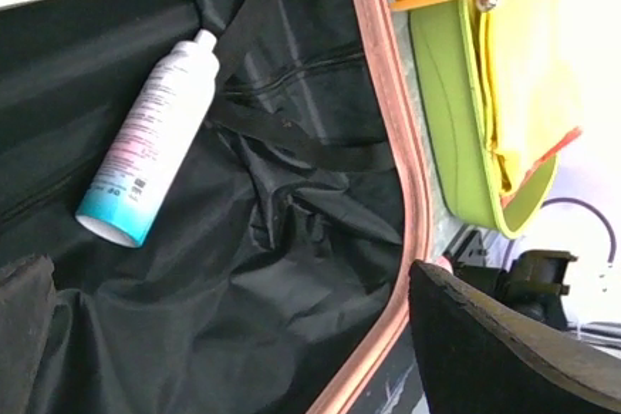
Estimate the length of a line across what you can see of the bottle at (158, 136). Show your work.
Real span ≈ 4.3 cm
Edges: (126, 120), (187, 150)
Span in the image = √((187 − 126)² + (150 − 120)²) = 68 px
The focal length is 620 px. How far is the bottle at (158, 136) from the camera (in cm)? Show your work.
Distance from the camera = focal length × real span ÷ span in the image = 620 × 4.3 ÷ 68 = 39.2 cm
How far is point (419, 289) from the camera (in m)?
0.14
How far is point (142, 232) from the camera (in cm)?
37.2
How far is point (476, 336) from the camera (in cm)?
10.4
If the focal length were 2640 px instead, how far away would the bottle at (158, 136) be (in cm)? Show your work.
Distance from the camera = focal length × real span ÷ span in the image = 2640 × 4.3 ÷ 68 = 166.9 cm
